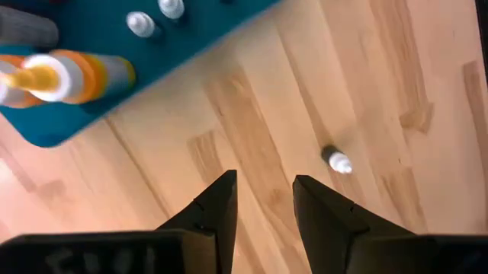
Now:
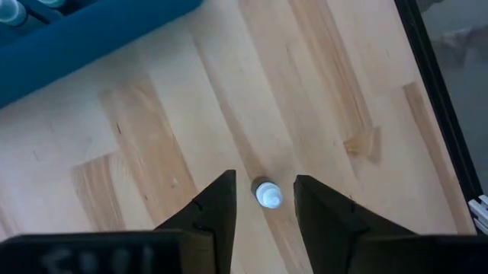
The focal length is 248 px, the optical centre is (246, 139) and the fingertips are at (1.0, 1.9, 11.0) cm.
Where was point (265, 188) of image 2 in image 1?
[335, 156]
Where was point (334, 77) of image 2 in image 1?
[399, 61]
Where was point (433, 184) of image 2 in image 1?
[473, 149]
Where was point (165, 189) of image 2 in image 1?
[255, 156]
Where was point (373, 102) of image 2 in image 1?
[431, 81]
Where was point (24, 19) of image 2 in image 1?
[152, 31]
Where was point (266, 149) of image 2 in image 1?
[334, 124]
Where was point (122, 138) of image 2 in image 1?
[222, 119]
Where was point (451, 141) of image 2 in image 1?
out of view
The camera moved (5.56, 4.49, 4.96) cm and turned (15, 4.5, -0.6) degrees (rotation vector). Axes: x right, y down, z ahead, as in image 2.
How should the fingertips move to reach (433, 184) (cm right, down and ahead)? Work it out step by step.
In image 1: (473, 149)
Lens distortion: small
Without the rotation = (473, 149) rotated by (-15, -4.5, 0.6) degrees = (448, 216)
Disparity in y = 216 - 184 = 32 px
Pixels from centre = 216 - 139 = 77 px
Depth = (focal length * move down - pixels from centre * move ahead) / disparity = (248 * 4.49 - 77 * 4.96) / 32 = (1113.52 - 381.92) / 32 = 731.6 / 32 = 22.9 cm
Right of the camera ≈ 17.6 cm
Down from the camera ≈ 4.2 cm
Offset = (right, down, depth) - fingertips = (17.6, 4.2, 22.9) - (1.0, 1.9, 11.0) = (16.6, 2.3, 11.9) cm
Between the fingers? no
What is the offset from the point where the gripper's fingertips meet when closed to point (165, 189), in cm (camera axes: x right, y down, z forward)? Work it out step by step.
In image 1: (255, 156)
Lens distortion: small
Without the rotation = (255, 156) rotated by (-15, -4.5, 0.6) degrees = (235, 224)
Disparity in x = 235 - 165 = 70 px
Pixels from centre = 235 - 246 = -11 px
Depth = (focal length * move right - pixels from centre * move ahead) / disparity = (248 * 5.56 - (-11) * 4.96) / 70 = (1378.88 - (-54.56)) / 70 = 1433.44 / 70 = 20.5 cm
Right of the camera = (x - centre x) * depth / focal length = (165 - 246) * 20.5 / 248 = -6.7 cm
Down from the camera = (y - centre y) * depth / focal length = (189 - 139) * 20.5 / 248 = 4.1 cm
Offset = (right, down, depth) - fingertips = (-6.7, 4.1, 20.5) - (1.0, 1.9, 11.0) = (-7.7, 2.2, 9.5) cm
Between the fingers? no
